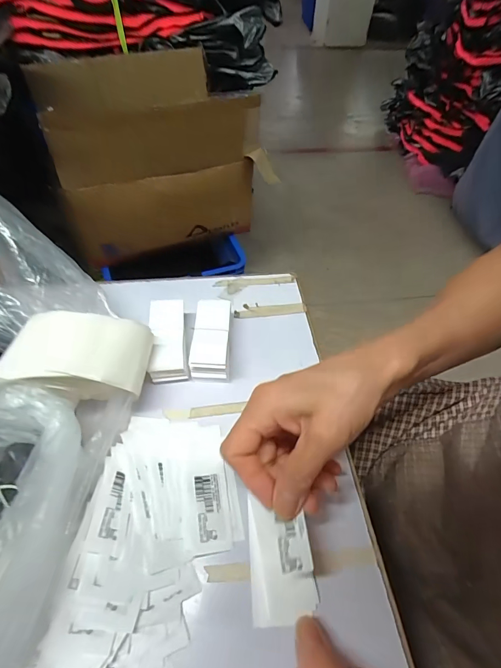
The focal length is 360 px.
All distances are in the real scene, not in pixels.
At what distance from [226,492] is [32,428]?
5.60 inches

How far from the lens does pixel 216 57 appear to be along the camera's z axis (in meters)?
1.151

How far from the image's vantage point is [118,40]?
108.4 centimetres

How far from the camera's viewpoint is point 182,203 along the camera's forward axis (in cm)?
99.4

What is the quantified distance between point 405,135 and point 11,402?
8.312 feet

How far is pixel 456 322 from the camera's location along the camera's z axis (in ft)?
0.870

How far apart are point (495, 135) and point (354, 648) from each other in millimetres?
1741

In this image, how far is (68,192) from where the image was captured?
2.848 feet

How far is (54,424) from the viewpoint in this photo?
9.17 inches

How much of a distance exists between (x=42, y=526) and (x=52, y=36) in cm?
141.5

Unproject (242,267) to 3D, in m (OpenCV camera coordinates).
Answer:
(-0.025, -0.195, 1.076)

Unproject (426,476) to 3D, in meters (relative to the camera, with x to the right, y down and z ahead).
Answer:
(0.160, 0.129, 0.331)

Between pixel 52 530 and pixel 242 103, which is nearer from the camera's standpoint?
pixel 52 530

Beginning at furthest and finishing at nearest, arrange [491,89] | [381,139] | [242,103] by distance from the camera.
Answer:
[381,139] > [491,89] > [242,103]

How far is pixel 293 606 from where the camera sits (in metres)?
0.231

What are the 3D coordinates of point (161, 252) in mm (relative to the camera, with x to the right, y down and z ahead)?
(-258, -237, 1062)

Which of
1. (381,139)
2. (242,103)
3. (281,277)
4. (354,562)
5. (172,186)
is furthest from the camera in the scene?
(381,139)

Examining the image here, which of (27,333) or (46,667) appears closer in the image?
(46,667)

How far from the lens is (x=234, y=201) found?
1.070m

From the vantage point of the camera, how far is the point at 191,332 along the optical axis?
1.189 feet

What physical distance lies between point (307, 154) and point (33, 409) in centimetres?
207.2

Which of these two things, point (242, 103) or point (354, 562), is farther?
point (242, 103)

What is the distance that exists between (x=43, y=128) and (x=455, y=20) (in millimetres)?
2414
